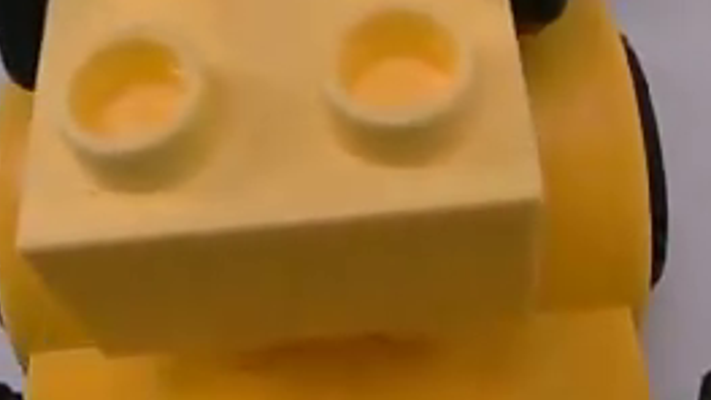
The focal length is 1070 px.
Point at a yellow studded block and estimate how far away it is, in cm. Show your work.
Position in the image: (282, 147)
Edge pixels: (36, 104), (518, 56)
Span in the image = √((518 - 36)² + (104 - 56)²) = 484 px
True span ≈ 3.3 cm
Distance from the camera = focal length × true span / span in the image = 1070 × 3.3 / 484 = 7.3 cm
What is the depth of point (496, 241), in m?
0.069
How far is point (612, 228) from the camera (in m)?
0.089
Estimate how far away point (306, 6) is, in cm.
7.5
